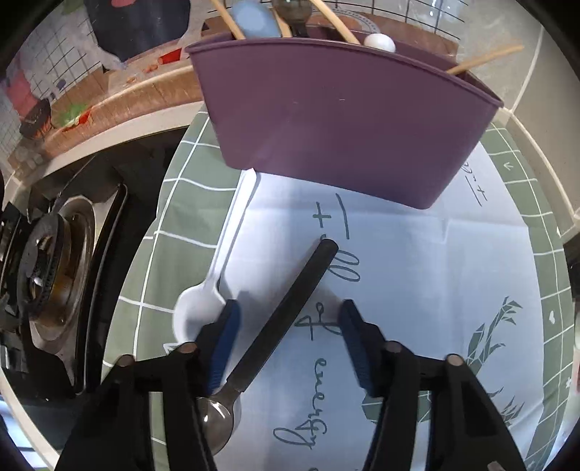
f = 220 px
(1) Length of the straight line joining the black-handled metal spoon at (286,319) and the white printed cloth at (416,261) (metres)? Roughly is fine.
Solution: 0.09 m or so.
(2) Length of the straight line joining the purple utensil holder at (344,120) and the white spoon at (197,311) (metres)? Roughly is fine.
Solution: 0.14 m or so.
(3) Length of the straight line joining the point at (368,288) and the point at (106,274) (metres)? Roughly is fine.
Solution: 0.20 m or so.
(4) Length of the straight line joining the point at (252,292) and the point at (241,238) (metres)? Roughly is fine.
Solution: 0.04 m or so.
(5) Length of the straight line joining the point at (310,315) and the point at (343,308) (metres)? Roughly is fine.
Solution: 0.02 m or so.
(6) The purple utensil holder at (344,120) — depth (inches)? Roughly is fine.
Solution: 4 in.
